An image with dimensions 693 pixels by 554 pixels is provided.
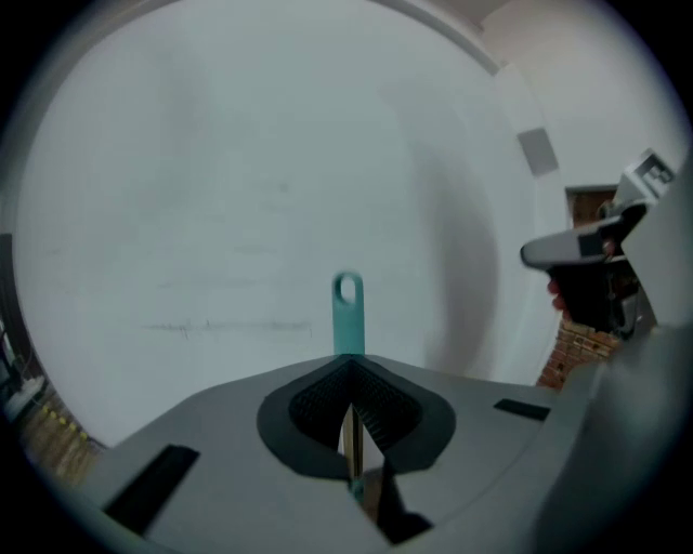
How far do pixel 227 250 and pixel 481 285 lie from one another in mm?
545

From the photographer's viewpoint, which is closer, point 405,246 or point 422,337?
point 405,246

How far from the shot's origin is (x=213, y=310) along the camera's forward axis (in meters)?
0.197

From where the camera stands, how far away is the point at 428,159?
10.11 inches

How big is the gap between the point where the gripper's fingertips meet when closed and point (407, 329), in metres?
0.229

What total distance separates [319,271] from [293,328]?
0.097 meters

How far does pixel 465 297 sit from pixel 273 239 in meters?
0.419

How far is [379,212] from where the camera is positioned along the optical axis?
24.6 centimetres

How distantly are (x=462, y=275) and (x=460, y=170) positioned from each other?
0.240 m

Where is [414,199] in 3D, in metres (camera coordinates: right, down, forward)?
(0.117, -0.135, 0.261)

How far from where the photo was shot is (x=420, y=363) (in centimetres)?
33.6

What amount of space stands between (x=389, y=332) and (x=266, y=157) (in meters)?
0.348

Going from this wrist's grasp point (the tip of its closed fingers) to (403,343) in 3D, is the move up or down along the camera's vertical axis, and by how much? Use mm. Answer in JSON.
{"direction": "down", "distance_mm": 84}

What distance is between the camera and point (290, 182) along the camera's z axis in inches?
7.91

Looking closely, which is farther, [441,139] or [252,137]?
[441,139]

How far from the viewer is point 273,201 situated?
0.199 meters

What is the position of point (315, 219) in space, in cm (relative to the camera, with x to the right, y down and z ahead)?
(-4.5, -8.0, 22.0)

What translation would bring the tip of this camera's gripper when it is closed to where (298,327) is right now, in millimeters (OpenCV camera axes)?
(-84, 26, 129)

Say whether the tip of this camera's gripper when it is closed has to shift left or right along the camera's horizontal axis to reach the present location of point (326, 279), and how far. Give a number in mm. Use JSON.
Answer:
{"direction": "left", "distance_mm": 39}

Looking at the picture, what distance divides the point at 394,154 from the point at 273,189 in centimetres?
20.7

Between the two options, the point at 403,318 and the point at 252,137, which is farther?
the point at 403,318

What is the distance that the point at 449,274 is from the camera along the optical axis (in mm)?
315

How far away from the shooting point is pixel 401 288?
0.282 m

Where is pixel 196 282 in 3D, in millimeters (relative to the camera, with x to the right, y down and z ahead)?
(-214, 10, 183)

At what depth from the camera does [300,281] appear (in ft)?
0.750
